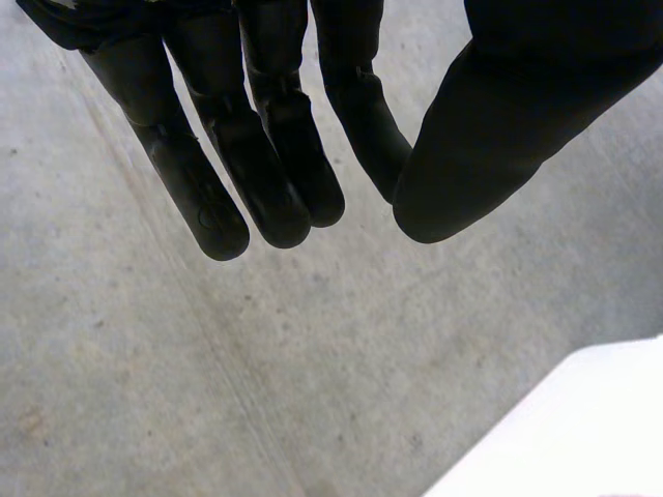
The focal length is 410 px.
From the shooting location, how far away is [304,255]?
0.74 meters

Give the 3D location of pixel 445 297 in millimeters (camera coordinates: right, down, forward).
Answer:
(227, 91, 813)

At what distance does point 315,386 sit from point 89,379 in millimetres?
330

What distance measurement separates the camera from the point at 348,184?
0.82 meters

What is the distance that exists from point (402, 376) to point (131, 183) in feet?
1.87

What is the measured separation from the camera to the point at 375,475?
0.65 metres

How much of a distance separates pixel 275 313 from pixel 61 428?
1.080ft

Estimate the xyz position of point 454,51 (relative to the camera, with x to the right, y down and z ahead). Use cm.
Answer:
(32.4, -53.6, 107.7)

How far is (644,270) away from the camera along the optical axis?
106.0 cm

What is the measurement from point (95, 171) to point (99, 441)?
0.41 metres

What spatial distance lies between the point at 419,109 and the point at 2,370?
915 millimetres

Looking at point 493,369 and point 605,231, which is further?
point 605,231

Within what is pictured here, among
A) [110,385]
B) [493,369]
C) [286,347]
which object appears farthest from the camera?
[493,369]

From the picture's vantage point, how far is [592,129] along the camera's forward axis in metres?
1.18

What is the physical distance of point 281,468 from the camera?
0.61 m

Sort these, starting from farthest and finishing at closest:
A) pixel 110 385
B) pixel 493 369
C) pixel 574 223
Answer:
pixel 574 223
pixel 493 369
pixel 110 385

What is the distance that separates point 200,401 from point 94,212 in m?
0.34

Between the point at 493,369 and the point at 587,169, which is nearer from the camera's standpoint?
the point at 493,369

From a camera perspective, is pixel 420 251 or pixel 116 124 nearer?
pixel 116 124

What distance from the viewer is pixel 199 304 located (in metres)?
0.65

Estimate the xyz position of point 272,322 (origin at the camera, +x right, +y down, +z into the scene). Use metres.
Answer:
(-0.099, 0.118, 0.677)

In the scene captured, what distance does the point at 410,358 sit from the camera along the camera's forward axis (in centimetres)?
74.3

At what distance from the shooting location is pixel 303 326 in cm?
69.2
